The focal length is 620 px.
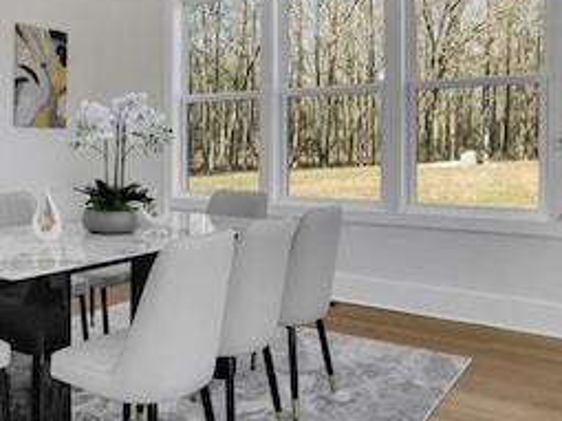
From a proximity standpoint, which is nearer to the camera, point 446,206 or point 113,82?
point 446,206

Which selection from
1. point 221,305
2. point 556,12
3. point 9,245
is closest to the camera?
point 221,305

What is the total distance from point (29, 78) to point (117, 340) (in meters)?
3.70

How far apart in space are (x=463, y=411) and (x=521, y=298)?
4.90 feet

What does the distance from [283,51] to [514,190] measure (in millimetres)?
1906

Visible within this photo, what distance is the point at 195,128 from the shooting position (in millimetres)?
5431

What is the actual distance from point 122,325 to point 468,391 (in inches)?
73.9

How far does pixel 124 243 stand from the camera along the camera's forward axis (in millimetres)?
2418

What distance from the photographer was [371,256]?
4681 millimetres

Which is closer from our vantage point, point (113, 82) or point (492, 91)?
point (492, 91)

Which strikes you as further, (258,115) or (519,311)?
(258,115)

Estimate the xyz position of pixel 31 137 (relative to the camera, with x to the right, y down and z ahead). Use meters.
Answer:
(-2.17, -0.62, 5.09)

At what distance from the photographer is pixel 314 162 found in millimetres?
4930

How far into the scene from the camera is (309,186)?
497 centimetres

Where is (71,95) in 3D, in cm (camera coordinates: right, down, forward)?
(-193, -105, 544)

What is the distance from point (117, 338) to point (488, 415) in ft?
5.50

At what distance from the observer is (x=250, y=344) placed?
7.53 feet

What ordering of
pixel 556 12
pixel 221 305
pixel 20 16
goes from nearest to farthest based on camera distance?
pixel 221 305
pixel 556 12
pixel 20 16

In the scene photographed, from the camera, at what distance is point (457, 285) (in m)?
4.45

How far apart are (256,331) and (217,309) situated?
42 cm

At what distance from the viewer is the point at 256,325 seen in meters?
2.30

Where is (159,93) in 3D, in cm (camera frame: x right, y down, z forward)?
(-108, -103, 537)

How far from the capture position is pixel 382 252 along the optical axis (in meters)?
4.65
